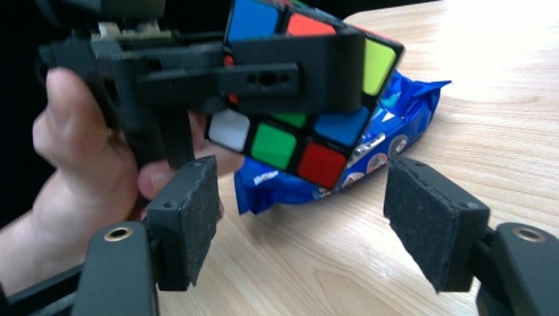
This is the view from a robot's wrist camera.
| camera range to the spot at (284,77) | 3 inches |
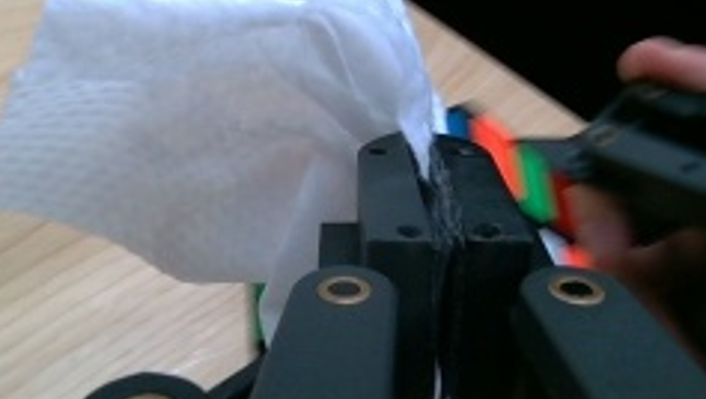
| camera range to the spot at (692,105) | 7 inches |
